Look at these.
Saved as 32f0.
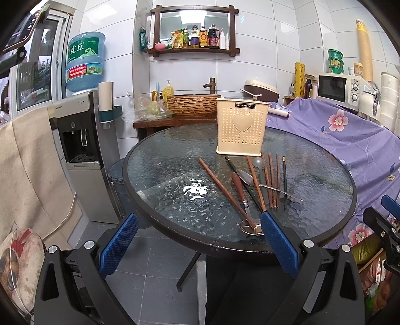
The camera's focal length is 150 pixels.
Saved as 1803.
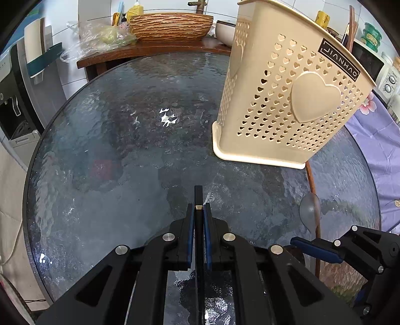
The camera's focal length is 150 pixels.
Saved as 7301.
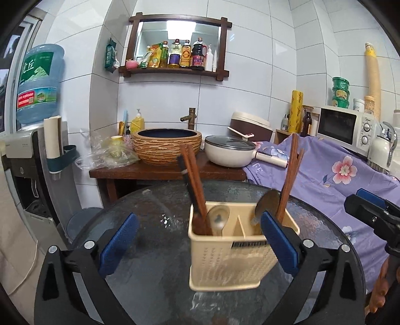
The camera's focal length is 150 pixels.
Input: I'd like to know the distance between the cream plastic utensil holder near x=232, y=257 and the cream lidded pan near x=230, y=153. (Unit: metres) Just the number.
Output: 0.597
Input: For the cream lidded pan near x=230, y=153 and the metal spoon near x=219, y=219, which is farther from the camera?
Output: cream lidded pan
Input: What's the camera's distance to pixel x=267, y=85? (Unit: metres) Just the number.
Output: 1.045
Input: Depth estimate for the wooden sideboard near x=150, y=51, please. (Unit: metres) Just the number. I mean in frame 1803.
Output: 0.430
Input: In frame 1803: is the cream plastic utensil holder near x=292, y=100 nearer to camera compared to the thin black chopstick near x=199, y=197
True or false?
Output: True.
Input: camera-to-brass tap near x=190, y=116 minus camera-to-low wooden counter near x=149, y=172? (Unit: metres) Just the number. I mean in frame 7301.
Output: 0.291
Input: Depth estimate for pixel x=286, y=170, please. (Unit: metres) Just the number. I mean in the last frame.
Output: 0.698
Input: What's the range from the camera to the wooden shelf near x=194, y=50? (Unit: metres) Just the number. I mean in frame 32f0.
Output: 0.997
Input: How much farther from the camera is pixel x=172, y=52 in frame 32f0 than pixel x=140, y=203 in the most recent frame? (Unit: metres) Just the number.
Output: 0.572
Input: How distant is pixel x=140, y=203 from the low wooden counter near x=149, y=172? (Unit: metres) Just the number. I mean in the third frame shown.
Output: 0.243
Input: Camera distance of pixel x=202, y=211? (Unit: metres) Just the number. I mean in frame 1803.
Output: 0.109
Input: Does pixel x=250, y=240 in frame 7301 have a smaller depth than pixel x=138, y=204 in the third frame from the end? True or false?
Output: True.
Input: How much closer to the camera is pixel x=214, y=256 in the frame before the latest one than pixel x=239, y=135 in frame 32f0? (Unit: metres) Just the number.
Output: 0.341
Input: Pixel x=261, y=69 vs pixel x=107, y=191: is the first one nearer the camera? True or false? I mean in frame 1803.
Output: True.
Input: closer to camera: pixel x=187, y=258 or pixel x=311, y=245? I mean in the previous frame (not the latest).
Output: pixel x=187, y=258
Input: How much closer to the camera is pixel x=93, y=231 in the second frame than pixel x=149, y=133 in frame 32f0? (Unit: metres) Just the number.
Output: 0.848
